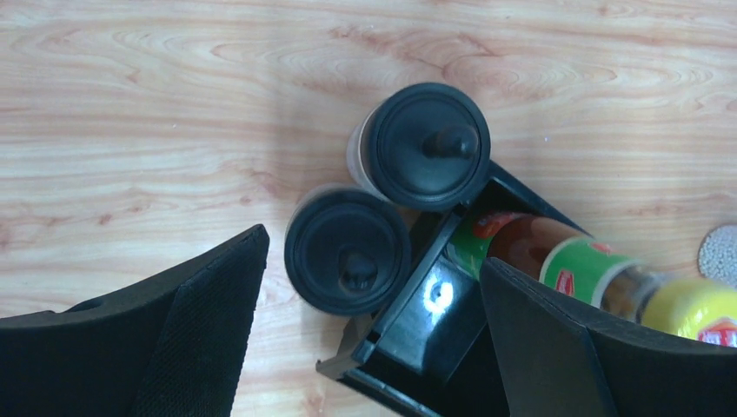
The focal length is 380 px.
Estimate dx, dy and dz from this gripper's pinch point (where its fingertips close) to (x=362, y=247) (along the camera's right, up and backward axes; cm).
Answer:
(-0.5, 0.2, -3.0)

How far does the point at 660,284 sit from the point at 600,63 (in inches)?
9.81

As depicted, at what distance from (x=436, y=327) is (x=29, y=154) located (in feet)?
1.04

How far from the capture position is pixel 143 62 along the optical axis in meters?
0.25

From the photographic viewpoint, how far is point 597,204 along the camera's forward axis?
32.0 cm

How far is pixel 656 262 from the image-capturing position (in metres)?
0.34

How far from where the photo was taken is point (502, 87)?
29.6 centimetres

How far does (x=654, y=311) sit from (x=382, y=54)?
23.3 cm

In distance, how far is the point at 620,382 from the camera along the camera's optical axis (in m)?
0.07

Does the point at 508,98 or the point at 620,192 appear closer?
the point at 508,98

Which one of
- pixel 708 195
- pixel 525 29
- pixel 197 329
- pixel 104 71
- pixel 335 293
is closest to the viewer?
pixel 197 329

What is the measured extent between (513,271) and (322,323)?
0.662 feet

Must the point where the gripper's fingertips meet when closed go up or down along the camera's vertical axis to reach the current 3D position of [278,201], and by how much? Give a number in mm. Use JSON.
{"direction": "up", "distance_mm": 26}

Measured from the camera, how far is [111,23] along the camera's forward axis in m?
0.25

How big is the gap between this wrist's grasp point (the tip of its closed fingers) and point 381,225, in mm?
34

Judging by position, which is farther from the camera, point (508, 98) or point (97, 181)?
point (508, 98)

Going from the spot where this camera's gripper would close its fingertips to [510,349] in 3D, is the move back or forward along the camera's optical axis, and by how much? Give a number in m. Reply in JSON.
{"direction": "back", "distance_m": 0.034}

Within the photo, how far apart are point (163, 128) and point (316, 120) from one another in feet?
0.35

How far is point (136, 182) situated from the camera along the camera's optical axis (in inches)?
10.29

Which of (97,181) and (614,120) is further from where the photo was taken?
(614,120)

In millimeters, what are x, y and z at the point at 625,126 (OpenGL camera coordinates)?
(213, 73, -316)

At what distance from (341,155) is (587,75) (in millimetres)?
214

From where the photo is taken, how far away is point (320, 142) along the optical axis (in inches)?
10.97

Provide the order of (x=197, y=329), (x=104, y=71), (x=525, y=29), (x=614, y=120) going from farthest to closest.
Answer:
(x=614, y=120), (x=525, y=29), (x=104, y=71), (x=197, y=329)

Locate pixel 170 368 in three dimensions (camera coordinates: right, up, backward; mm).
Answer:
(-43, -33, -78)

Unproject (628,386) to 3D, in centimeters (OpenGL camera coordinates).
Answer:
(4.3, -3.0, -6.3)

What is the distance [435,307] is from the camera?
30.5 cm
